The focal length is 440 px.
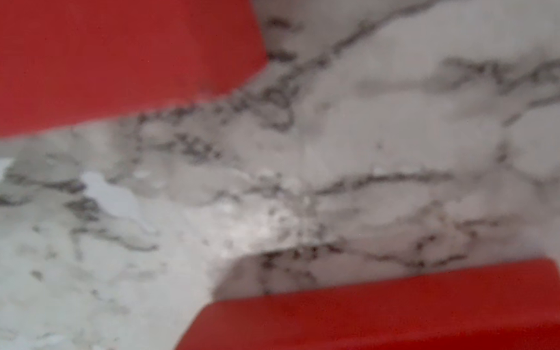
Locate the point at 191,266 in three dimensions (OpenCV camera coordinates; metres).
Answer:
(-0.014, 0.015, 0.080)

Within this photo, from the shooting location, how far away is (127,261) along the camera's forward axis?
8.4 centimetres

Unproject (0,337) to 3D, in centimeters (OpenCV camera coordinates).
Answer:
(-5.4, 3.2, 10.2)

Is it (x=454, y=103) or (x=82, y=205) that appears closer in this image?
(x=454, y=103)

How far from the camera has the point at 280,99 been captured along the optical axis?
0.206 feet

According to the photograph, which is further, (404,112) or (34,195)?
(34,195)

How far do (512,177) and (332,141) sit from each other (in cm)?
2.6

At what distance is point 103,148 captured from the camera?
76 mm

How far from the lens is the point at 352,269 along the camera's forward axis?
0.070 meters

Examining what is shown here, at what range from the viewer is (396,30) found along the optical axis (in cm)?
5.4

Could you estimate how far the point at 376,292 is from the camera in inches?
2.62

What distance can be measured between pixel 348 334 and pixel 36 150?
54 mm

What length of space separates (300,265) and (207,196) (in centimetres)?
1.7

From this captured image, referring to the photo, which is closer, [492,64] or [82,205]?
[492,64]

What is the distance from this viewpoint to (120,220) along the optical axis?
8.1cm

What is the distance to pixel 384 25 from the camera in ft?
0.178

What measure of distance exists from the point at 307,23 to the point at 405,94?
1.4 cm

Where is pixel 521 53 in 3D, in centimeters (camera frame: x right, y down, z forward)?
(2.9, -1.4, 5.0)

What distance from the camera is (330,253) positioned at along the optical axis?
0.231ft

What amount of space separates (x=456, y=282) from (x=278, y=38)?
4.0cm

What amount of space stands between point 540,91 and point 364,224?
3.0 centimetres
